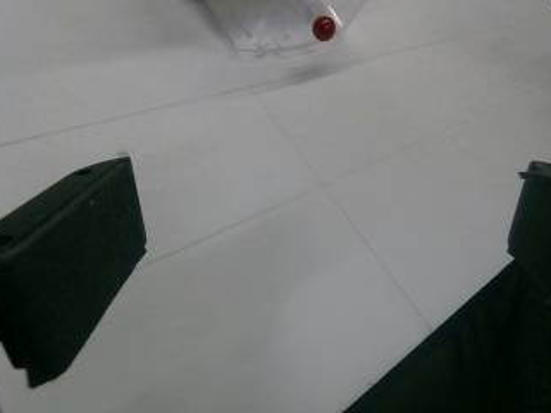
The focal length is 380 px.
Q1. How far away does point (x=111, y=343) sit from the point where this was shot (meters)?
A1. 0.164 meters.

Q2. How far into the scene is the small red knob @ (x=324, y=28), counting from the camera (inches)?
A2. 10.5 inches.

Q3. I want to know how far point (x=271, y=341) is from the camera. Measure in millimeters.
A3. 179 millimeters.

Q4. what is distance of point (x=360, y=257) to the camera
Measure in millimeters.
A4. 216 millimeters.

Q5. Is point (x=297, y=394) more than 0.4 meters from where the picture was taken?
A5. No.

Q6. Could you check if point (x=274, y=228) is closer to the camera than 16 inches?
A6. Yes.

